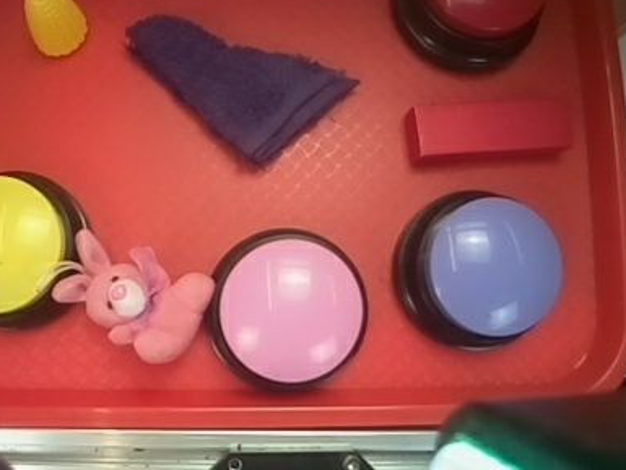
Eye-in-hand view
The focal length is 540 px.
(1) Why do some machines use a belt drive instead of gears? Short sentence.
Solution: Belts run quietly, absorb shock and can link shafts that are far apart.
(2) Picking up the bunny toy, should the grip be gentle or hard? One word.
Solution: Gentle
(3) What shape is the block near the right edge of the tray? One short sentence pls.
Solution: It's a long rectangular block.
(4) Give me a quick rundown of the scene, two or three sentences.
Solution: A red tray holds several round domed buttons with black bases, in yellow, pink, blue and red. There's also a pink plush bunny, a dark purple cloth, a red block and a yellow object at the top left. A dark object with a greenish glow shows at the bottom right corner.
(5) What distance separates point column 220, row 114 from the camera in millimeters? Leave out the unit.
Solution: 300
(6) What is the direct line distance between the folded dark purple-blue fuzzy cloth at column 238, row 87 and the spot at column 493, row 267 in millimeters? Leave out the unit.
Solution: 167
